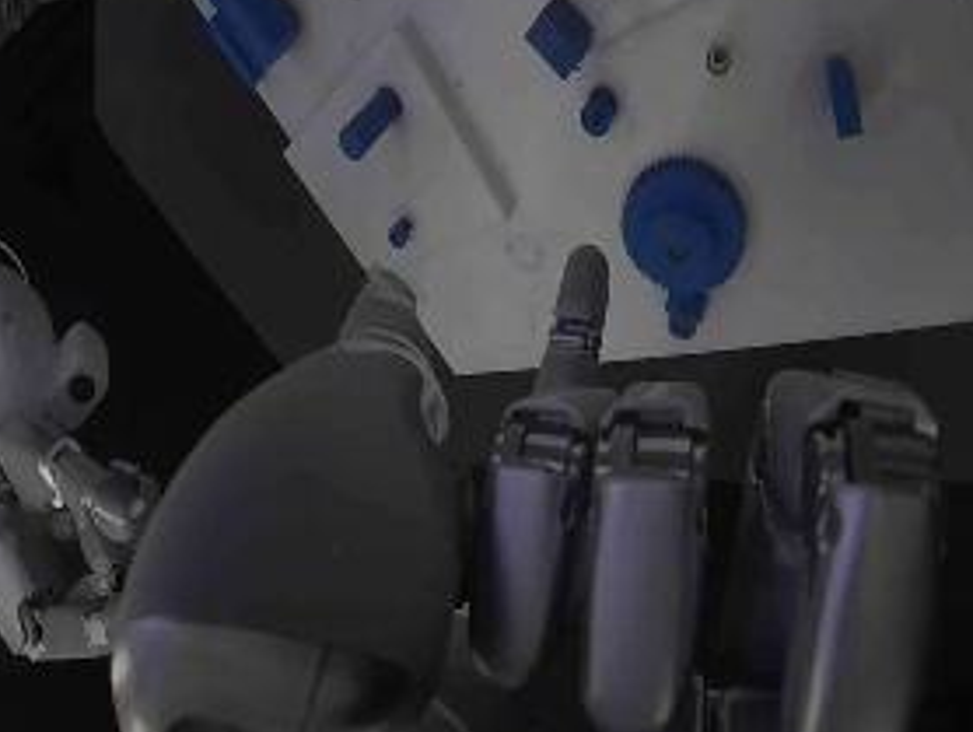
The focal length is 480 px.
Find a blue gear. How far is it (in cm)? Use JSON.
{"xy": [687, 225], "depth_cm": 19.8}
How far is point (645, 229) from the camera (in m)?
0.215
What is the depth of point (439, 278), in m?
0.352
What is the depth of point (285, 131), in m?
0.331
